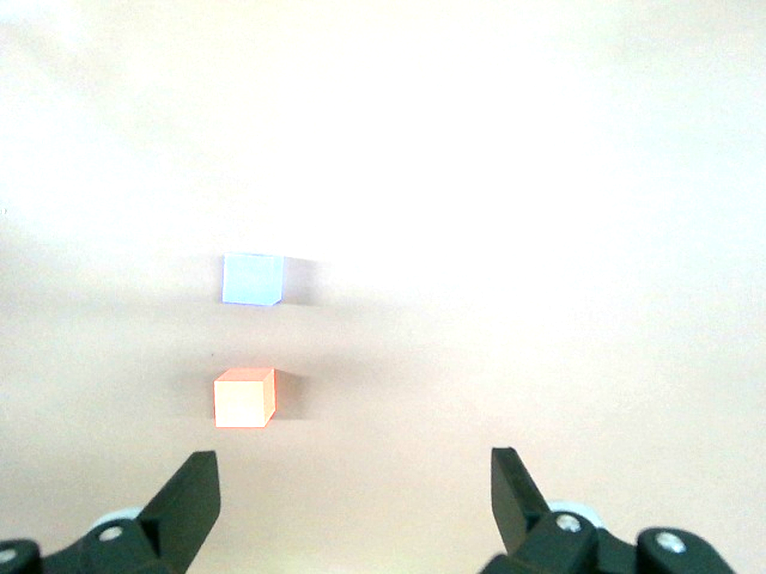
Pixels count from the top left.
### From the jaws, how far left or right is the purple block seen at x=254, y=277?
left 0.144 metres

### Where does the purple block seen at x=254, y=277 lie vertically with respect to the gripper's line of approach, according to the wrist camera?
up 0.027 metres

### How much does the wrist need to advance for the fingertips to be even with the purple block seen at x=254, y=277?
0.400 metres

